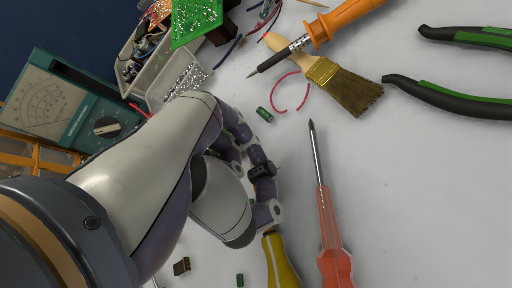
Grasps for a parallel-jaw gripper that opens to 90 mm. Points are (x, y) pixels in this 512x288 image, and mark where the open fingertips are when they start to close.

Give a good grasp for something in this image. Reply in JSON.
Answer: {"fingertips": [[182, 250], [187, 284]]}

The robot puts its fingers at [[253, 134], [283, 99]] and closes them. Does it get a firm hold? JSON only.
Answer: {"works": true}

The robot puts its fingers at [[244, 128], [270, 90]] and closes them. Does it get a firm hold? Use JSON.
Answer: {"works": false, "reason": "slips"}

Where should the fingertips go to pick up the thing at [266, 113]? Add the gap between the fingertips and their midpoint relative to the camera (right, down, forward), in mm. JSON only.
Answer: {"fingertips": [[257, 127], [276, 104]], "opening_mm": 32, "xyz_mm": [12, -31, 247]}

